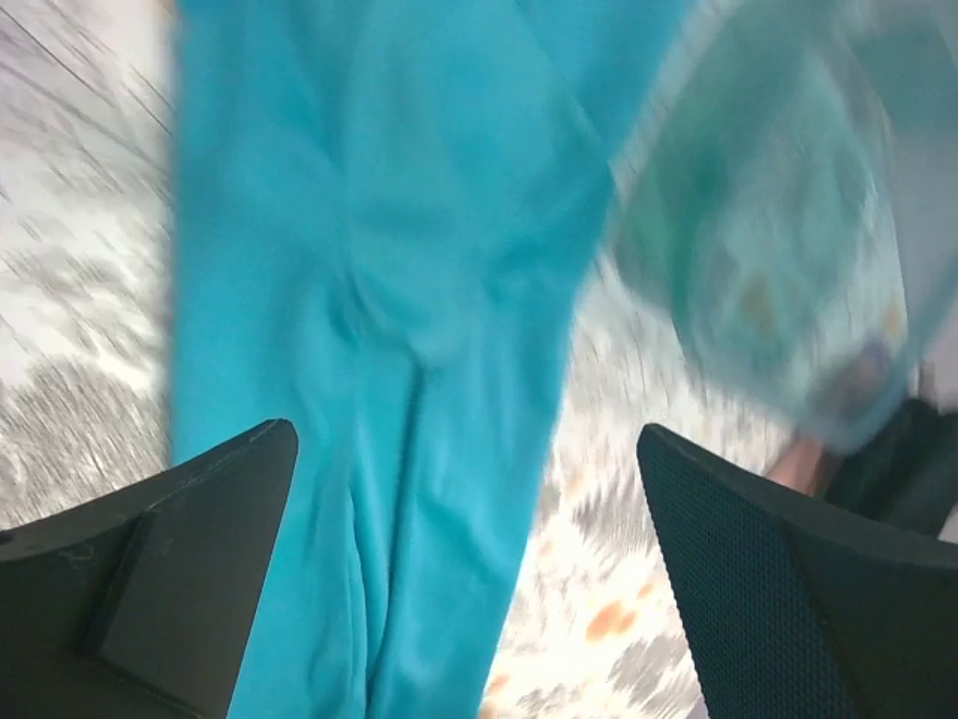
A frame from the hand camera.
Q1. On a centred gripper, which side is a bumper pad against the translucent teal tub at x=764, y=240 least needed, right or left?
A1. left

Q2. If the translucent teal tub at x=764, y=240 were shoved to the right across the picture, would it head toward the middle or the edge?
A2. the edge

